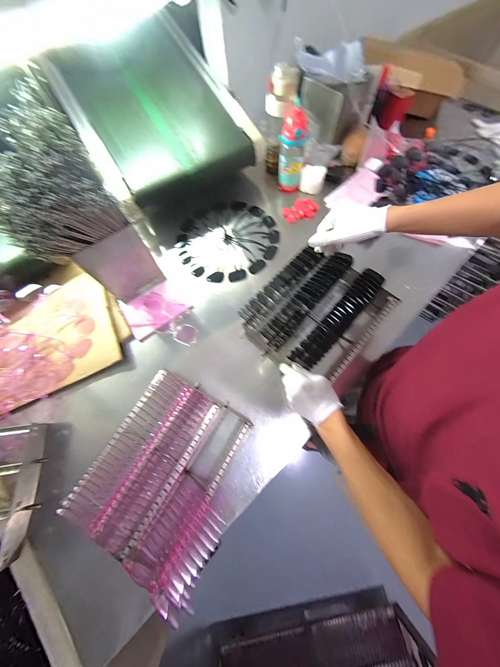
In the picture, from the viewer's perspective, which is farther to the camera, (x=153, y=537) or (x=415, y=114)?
(x=415, y=114)

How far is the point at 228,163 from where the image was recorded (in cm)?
69.9

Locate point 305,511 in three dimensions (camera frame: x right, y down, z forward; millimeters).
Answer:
(362, 1166, 1421)

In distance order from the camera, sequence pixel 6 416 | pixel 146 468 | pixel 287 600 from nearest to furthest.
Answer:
1. pixel 146 468
2. pixel 6 416
3. pixel 287 600

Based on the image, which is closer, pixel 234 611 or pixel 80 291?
pixel 80 291

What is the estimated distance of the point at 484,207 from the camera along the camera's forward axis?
32.1 cm

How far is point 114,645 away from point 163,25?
140.2 cm

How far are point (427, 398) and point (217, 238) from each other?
2.209ft

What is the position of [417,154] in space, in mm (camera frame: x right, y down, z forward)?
(584, -624, 756)

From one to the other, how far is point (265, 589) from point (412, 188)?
1807mm

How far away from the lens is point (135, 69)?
2.079 feet

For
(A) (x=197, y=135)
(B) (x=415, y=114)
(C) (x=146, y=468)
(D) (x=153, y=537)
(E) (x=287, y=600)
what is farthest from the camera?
(E) (x=287, y=600)

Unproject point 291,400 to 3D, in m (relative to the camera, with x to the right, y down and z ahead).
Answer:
(0.083, 0.136, 0.439)

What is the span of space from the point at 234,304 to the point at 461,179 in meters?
0.850

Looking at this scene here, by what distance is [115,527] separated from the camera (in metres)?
0.387

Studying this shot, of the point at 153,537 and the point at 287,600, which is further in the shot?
the point at 287,600

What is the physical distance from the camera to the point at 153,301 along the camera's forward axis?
627mm

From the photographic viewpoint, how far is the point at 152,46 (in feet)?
2.042

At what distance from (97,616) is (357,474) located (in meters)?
0.513

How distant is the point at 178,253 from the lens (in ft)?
2.330

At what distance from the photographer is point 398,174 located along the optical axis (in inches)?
28.37

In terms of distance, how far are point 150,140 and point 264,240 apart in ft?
1.587

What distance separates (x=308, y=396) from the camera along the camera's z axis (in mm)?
417
